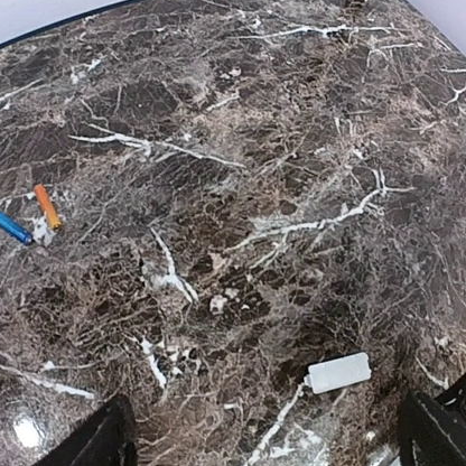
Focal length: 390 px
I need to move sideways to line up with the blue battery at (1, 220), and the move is 218 mm left.
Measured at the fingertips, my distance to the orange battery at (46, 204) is 273 mm.
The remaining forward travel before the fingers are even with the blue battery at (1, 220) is 181 mm.
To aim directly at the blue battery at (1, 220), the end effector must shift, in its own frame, down.
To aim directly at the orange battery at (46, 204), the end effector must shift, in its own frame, down.
